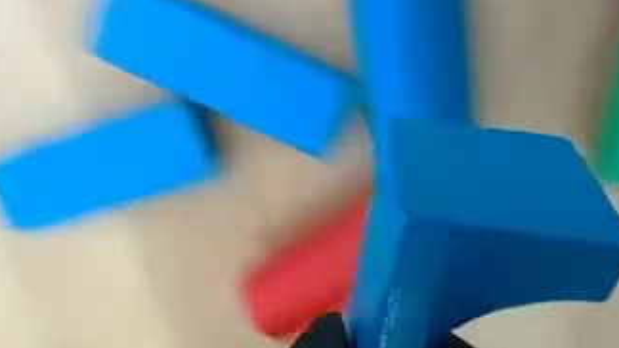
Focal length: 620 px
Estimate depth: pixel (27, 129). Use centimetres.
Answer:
About 20.6 centimeters from the camera.
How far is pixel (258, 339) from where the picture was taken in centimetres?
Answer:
Looks like 22.0 centimeters.
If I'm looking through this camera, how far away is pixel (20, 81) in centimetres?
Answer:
That's 20.1 centimeters.
